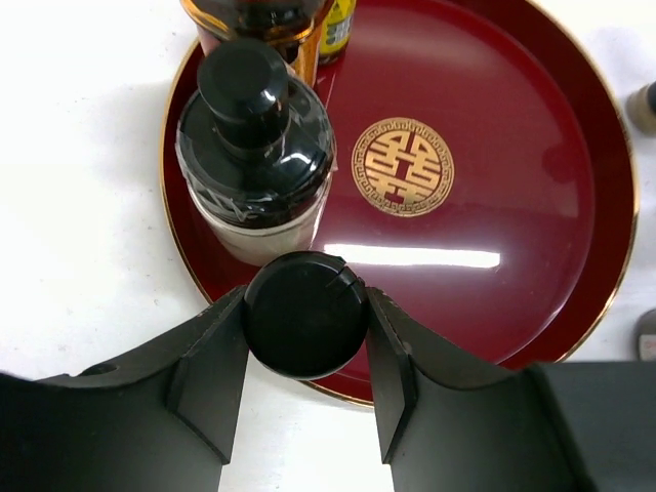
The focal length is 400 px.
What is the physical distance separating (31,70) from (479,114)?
0.987 ft

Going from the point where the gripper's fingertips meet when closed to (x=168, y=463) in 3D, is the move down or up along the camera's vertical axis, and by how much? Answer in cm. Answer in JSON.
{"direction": "down", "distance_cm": 2.2}

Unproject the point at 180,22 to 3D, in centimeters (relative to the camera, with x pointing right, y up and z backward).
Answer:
(-9.6, 15.9, -27.3)

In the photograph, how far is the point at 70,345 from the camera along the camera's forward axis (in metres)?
0.227

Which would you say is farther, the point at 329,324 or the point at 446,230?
the point at 446,230

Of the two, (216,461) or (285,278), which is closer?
(216,461)

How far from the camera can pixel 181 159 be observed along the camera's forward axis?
0.140 meters

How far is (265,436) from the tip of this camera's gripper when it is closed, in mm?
123

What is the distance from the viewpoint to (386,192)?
0.261 m

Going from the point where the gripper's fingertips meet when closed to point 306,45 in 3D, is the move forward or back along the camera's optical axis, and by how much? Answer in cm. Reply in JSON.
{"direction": "forward", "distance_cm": 2.2}

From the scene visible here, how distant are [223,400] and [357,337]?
45 millimetres

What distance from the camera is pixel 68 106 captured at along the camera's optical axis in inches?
9.98

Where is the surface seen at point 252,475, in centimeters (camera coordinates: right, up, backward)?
(-3.8, -12.6, -22.4)

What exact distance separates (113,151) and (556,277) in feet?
0.977

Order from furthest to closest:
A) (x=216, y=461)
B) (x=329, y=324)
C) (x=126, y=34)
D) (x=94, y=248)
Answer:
1. (x=126, y=34)
2. (x=94, y=248)
3. (x=329, y=324)
4. (x=216, y=461)

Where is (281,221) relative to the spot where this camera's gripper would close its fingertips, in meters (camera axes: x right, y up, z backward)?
(-0.010, 0.028, -0.004)

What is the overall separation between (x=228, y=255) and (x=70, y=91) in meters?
0.151

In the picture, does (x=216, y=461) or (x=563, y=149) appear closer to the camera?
(x=216, y=461)

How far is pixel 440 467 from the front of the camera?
2.44 inches

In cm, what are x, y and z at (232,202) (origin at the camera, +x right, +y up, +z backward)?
(-3.0, 1.7, -13.7)

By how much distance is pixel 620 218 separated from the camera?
0.259 metres

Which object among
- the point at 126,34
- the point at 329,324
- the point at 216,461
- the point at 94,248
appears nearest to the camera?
the point at 216,461

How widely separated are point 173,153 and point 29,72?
4.69 inches

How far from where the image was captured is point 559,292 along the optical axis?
0.851 ft

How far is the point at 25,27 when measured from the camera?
261 millimetres

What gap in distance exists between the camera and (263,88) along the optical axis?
0.356 ft

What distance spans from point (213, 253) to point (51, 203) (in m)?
0.105
